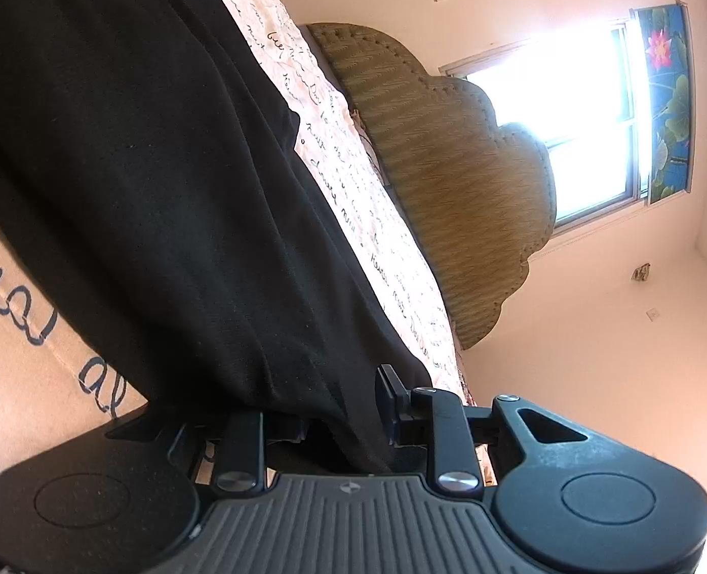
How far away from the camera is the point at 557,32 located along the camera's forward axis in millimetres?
1212

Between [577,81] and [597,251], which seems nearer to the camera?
[577,81]

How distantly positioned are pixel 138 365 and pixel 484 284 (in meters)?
2.227

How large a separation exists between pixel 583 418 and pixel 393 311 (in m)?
2.234

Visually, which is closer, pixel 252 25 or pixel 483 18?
pixel 252 25

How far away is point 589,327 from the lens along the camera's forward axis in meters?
2.257

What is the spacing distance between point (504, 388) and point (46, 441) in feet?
8.430

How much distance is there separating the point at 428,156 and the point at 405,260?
3.474 feet

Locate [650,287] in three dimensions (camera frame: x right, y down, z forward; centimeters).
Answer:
(223.4, 1.2, 219.5)

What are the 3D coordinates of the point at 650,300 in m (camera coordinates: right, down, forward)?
(2.180, 0.108, 2.146)

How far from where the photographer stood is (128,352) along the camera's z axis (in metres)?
0.097

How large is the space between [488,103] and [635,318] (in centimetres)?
189.7

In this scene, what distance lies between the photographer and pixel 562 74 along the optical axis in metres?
1.381

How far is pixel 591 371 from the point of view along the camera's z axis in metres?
2.094

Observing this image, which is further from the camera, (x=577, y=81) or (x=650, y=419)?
(x=650, y=419)

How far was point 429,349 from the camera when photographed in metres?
0.560

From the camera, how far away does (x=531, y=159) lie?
5.263 feet

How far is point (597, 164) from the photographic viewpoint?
173.4cm

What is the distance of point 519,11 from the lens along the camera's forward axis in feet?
3.803

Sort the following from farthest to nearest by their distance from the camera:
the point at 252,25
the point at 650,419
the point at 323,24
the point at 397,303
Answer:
the point at 650,419 → the point at 323,24 → the point at 397,303 → the point at 252,25

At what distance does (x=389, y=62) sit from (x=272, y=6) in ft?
3.448

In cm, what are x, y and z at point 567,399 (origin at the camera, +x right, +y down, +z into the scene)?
(136.8, 71.7, 206.4)

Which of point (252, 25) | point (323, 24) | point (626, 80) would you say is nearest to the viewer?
point (252, 25)
